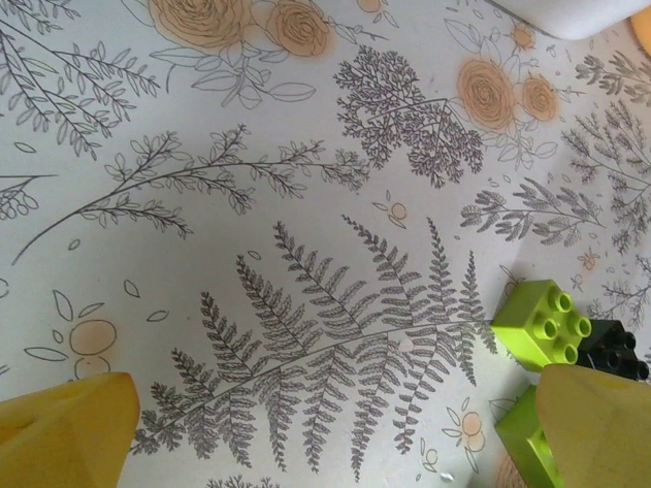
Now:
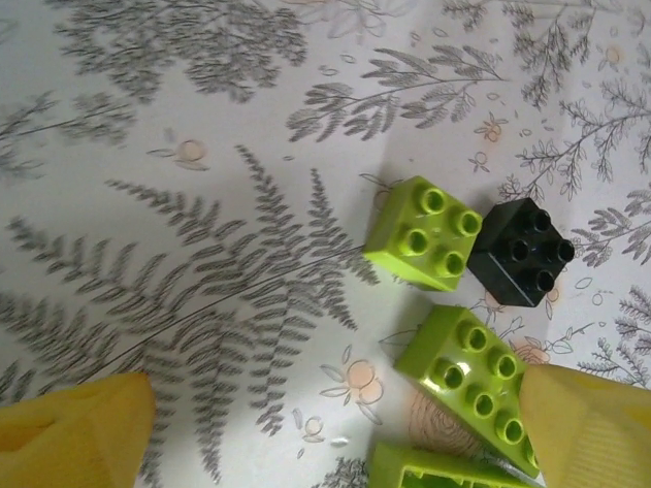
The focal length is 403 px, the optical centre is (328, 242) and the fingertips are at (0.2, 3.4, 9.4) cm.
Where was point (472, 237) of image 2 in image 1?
[581, 338]
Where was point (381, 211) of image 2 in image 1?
[508, 297]
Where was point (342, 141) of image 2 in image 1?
[492, 237]
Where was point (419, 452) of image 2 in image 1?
out of view
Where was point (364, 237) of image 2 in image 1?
[493, 314]
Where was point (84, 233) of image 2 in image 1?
[318, 248]
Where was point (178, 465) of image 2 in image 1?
[334, 456]
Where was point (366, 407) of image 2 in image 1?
[470, 453]
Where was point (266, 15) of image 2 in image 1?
[463, 132]
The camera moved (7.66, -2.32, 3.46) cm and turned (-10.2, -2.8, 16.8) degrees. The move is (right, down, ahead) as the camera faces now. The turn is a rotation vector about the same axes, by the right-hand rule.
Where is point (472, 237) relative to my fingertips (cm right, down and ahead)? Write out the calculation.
Same point in image 1: (581, 338)
Lens distortion: small
Corrected for the turn = (581, 338) rotated by (10.2, 2.8, -16.8) degrees = (613, 186)
Shift in x = 613 - 472 = 141 px
Pixels from centre = 613 - 328 = 285 px
Depth = (focal length * move right - pixels from centre * move ahead) / shift = (403 * 7.66 - 285 * 3.46) / 141 = (3086.98 - 986.1) / 141 = 2100.88 / 141 = 14.9 cm
Right of the camera = (x - centre x) * depth / focal length = (472 - 328) * 14.9 / 403 = 5.3 cm
Down from the camera = (y - centre y) * depth / focal length = (237 - 242) * 14.9 / 403 = -0.2 cm
Offset = (right, down, depth) - fingertips = (5.3, -0.2, 14.9) - (0.2, 3.4, 9.4) = (5.1, -3.6, 5.5) cm
Is that point where the fingertips would close? no
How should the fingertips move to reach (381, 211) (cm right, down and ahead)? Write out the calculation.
Same point in image 1: (508, 297)
Lens distortion: small
Corrected for the turn = (508, 297) rotated by (10.2, 2.8, -16.8) degrees = (531, 168)
Shift in x = 531 - 381 = 150 px
Pixels from centre = 531 - 328 = 203 px
Depth = (focal length * move right - pixels from centre * move ahead) / shift = (403 * 7.66 - 203 * 3.46) / 150 = (3086.98 - 702.38) / 150 = 2384.6 / 150 = 15.9 cm
Right of the camera = (x - centre x) * depth / focal length = (381 - 328) * 15.9 / 403 = 2.1 cm
Down from the camera = (y - centre y) * depth / focal length = (211 - 242) * 15.9 / 403 = -1.2 cm
Offset = (right, down, depth) - fingertips = (2.1, -1.2, 15.9) - (0.2, 3.4, 9.4) = (1.9, -4.6, 6.5) cm
Is that point where the fingertips would close? no
